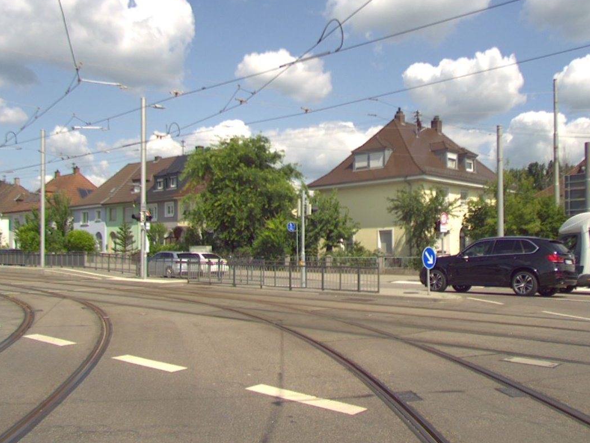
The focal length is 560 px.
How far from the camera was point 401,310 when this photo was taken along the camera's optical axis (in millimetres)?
13048

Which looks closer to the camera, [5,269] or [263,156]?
[5,269]

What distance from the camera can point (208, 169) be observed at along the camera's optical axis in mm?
42748

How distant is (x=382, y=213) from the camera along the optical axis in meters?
38.4

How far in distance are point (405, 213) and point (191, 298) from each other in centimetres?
2010

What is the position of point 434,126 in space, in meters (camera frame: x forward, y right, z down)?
(45.96, 11.40, -7.52)

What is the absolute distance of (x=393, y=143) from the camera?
40.2 m

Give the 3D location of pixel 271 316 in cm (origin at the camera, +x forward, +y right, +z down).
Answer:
(1191, -50, 194)

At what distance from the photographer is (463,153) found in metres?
42.0

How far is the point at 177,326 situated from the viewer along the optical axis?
10.2 meters

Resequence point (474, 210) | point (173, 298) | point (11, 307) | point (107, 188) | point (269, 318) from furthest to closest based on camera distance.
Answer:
point (107, 188)
point (474, 210)
point (173, 298)
point (11, 307)
point (269, 318)

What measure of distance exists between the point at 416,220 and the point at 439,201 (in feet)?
6.37

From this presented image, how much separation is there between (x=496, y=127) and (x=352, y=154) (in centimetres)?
1387

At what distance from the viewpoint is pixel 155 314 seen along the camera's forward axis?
1262cm

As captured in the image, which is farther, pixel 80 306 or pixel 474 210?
pixel 474 210

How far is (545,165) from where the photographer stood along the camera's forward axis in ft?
130

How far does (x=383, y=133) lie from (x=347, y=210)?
8169mm

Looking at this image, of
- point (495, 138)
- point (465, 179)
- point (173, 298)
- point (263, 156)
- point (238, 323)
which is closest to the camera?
point (238, 323)

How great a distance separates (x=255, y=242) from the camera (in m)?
38.8

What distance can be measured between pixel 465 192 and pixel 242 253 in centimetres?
1646

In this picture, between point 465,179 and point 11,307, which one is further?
point 465,179

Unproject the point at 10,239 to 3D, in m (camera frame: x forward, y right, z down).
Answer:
(76.13, -37.94, 2.41)

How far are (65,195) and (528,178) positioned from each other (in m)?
57.2
